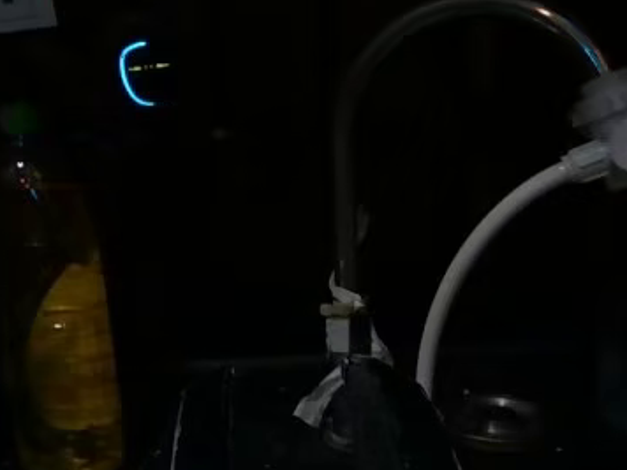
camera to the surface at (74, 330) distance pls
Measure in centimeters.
About 47.6 cm.
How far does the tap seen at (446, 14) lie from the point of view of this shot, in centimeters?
Its depth is about 43.1 cm.
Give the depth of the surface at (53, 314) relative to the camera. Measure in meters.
Depth: 0.474 m.
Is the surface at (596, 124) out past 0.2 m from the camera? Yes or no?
yes
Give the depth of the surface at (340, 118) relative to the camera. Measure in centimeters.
About 46.4 cm.
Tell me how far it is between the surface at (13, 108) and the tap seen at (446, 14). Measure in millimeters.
The distance is about 271 mm.
